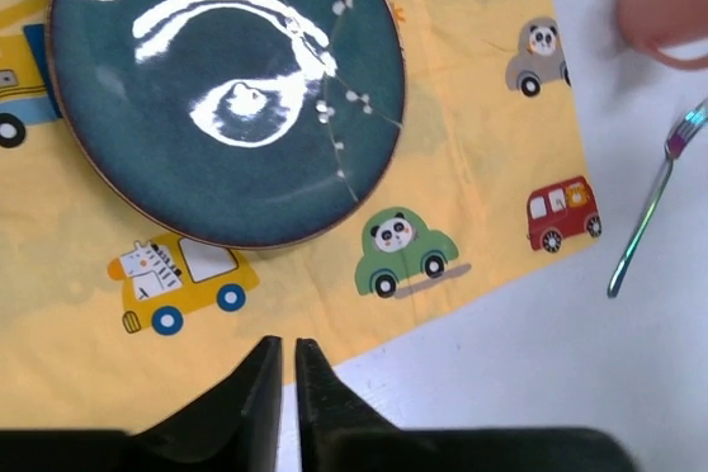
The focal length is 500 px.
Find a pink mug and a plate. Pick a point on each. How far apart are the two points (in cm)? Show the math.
Pink mug: pixel (661, 13), depth ~ 40.5 cm
Plate: pixel (235, 107), depth ~ 30.7 cm
Gap across the image ~ 35.6 cm
Depth gap = 40.5 - 30.7 = 9.8 cm
Total distance = sqrt(gap across the image**2 + depth gap**2) = sqrt(35.6**2 + 9.8**2) = 36.9 cm
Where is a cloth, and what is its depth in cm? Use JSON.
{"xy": [29, 303], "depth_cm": 27.5}
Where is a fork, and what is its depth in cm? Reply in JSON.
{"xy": [673, 155], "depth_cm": 47.1}
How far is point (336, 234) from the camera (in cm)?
34.4
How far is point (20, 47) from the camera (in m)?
0.268
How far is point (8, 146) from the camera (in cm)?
26.7
